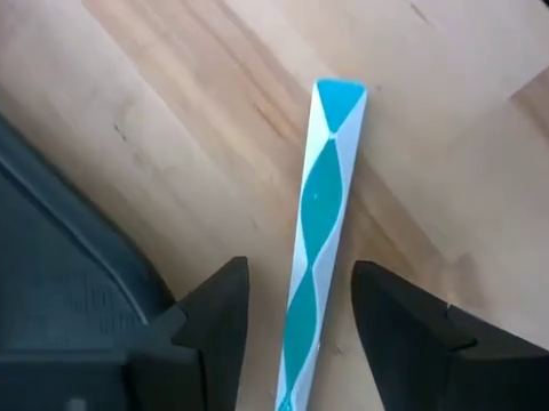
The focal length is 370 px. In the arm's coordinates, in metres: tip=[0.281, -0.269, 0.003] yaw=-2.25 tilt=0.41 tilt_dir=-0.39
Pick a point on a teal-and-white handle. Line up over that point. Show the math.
Teal-and-white handle: pixel (324, 194)
Spot straight below the gripper: (301, 273)
Offset right in the picture ≈ 0.006 m
Offset up in the picture ≈ 0.023 m
Picture right, in the arm's axes = (cos(yaw), sin(yaw)) = (cos(-2.25), sin(-2.25)) = (-0.628, -0.778)
Picture up, in the arm's axes = (-sin(yaw), cos(yaw)) = (0.778, -0.628)
Move = offset right × picture right + offset up × picture up = 0.006 × (-0.628, -0.778) + 0.023 × (0.778, -0.628) = (0.014, -0.019) m
Goal = tip + move = (0.281, -0.269) + (0.014, -0.019) = (0.295, -0.288) m
Distance to move = √(0.014² + (-0.019)²) = 0.024 m
Lined up before moving (within 0.02 m)? 0.024 ≥ 0.02, so no
